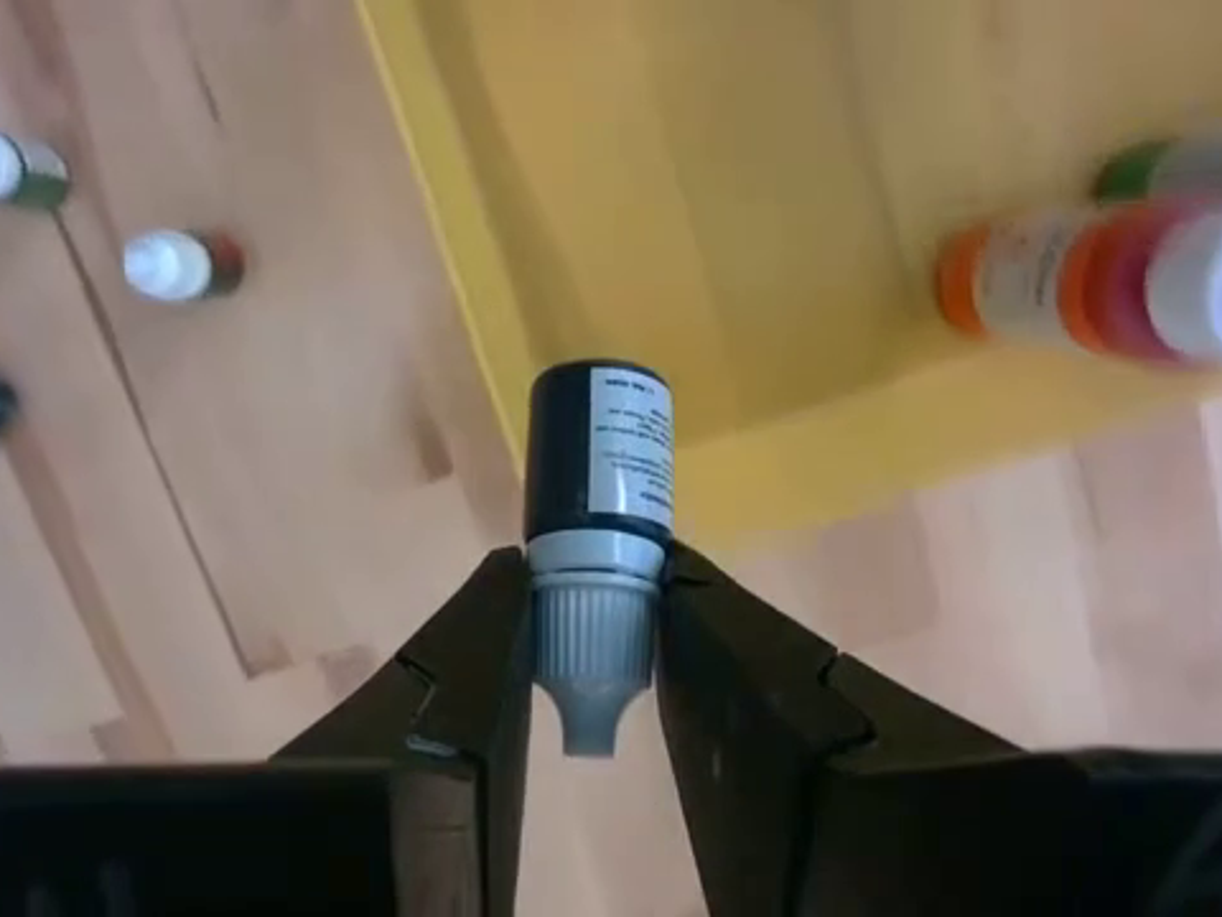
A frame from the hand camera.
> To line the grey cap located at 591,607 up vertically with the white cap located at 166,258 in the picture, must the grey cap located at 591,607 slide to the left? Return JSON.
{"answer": "yes"}
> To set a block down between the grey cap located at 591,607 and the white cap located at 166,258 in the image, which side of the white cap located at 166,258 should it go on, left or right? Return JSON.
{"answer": "right"}
